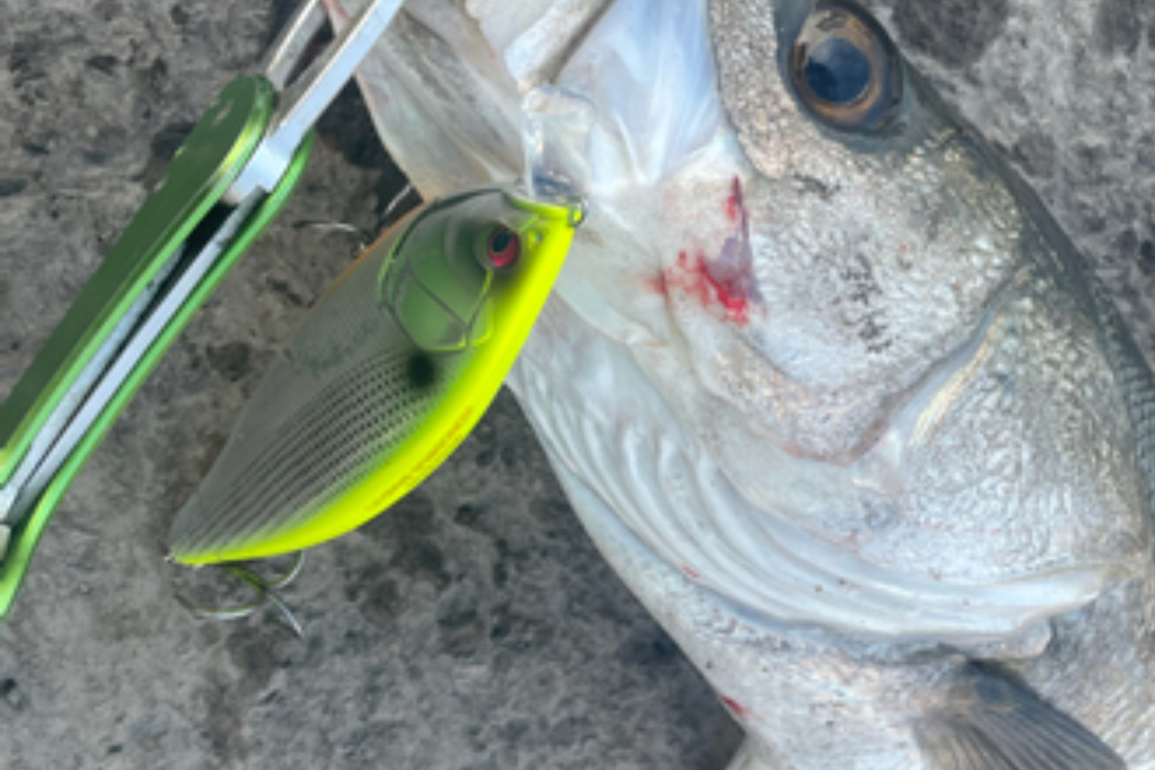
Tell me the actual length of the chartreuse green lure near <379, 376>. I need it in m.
Around 0.080 metres
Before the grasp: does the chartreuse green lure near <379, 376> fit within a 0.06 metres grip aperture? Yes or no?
Yes
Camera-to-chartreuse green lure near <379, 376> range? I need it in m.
Around 0.317 metres
